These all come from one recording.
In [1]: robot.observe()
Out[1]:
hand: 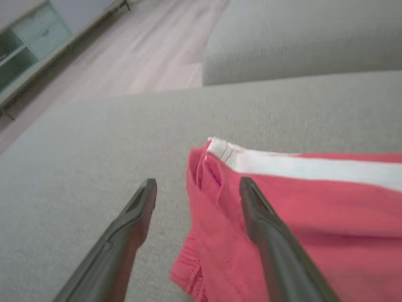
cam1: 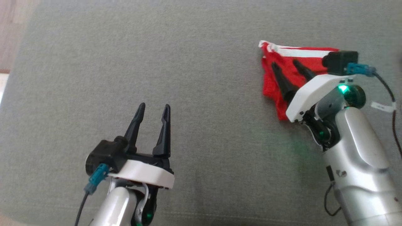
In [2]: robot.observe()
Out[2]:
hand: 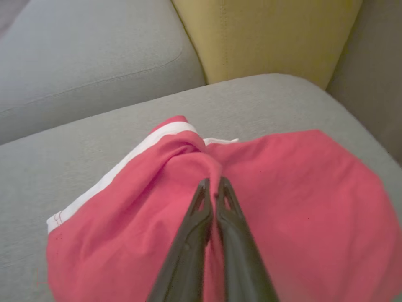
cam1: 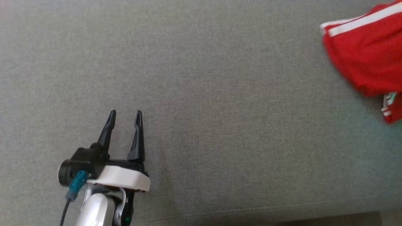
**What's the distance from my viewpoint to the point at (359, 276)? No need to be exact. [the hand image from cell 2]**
Looks like 13 centimetres.

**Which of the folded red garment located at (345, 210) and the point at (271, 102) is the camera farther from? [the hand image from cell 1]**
I'd go with the point at (271, 102).

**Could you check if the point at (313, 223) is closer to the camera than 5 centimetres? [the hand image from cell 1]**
no

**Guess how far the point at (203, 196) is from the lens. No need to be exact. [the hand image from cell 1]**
13 centimetres, roughly.

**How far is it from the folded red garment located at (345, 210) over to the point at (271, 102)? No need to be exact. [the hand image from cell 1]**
The distance is about 17 centimetres.

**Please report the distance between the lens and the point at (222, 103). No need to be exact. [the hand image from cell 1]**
Around 27 centimetres.

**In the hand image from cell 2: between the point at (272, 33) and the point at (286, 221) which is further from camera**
The point at (272, 33), by depth.

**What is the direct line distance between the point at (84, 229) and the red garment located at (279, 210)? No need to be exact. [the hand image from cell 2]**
It comes to 15 centimetres.

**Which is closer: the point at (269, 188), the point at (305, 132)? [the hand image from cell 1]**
Pretty sure it's the point at (269, 188).

